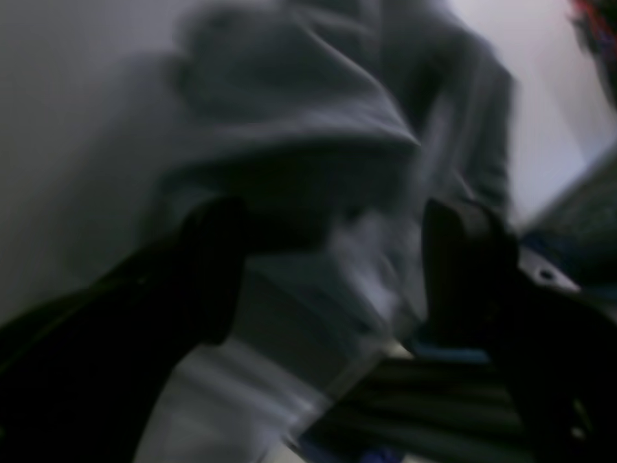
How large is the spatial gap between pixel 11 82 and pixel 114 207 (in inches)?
2.38

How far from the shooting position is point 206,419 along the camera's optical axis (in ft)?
0.549

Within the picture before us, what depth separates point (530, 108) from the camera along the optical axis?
452 millimetres

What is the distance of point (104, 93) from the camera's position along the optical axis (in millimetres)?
169

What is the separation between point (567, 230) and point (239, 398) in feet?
3.035

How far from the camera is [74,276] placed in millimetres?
151

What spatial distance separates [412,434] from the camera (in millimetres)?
277

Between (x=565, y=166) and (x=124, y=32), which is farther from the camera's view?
(x=565, y=166)

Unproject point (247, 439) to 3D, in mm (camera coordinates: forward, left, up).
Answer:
(175, 29, -102)

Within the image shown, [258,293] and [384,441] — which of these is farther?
[384,441]

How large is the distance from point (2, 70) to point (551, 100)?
0.625 metres

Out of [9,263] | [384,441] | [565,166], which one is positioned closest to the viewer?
[9,263]

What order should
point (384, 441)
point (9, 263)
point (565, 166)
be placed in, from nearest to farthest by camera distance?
point (9, 263) → point (384, 441) → point (565, 166)

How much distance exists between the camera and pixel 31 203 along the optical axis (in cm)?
14.8

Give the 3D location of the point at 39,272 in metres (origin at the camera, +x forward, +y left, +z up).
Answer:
(0.145, 0.102, -0.016)

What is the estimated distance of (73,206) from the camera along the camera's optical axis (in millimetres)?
155

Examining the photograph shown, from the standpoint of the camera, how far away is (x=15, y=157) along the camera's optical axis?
14.8cm

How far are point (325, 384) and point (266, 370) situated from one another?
0.118ft

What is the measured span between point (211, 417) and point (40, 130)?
5.66 inches

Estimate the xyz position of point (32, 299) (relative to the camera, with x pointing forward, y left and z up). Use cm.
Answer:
(14.2, 10.3, -2.6)

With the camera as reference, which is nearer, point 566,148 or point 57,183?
point 57,183

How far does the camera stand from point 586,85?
2.079 ft
